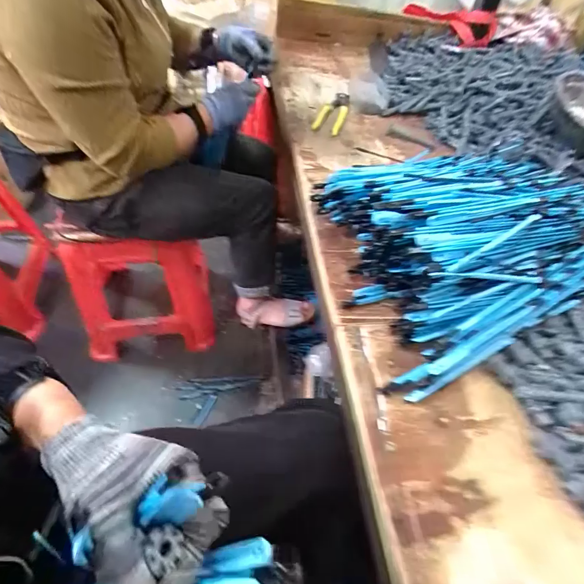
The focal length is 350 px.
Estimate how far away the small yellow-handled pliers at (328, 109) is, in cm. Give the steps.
Edge pixels: (349, 96), (330, 133)
True span parallel to the image plane ≈ 8.4 cm
Span in the image = √((349 − 330)² + (133 − 96)²) = 42 px
Depth = focal length × true span ÷ span in the image = 350 × 8.4 ÷ 42 = 70.0 cm
